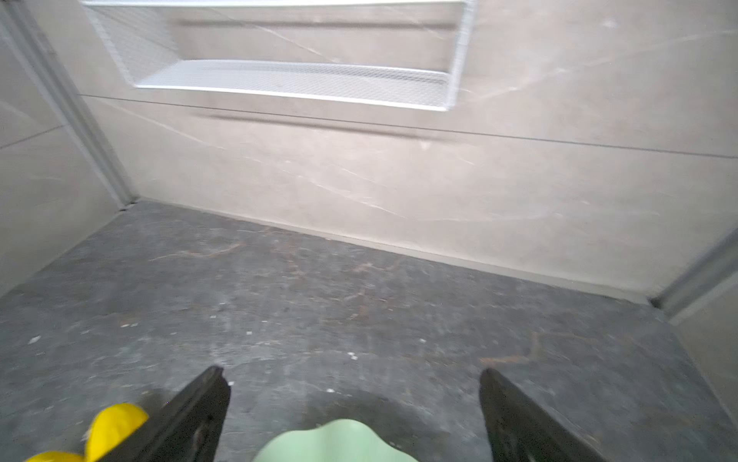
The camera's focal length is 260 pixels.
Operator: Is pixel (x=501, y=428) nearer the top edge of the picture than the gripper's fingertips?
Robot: No.
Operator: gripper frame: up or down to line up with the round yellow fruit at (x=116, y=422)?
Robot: In the gripper's frame, the vertical direction toward the round yellow fruit at (x=116, y=422) is down.
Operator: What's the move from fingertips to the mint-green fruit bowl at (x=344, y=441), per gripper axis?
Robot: It needs 9 millimetres left, 213 millimetres down and 83 millimetres forward.
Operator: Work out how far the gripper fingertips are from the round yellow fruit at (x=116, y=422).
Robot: About 327 millimetres straight-line.
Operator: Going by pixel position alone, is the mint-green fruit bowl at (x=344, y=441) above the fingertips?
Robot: No.
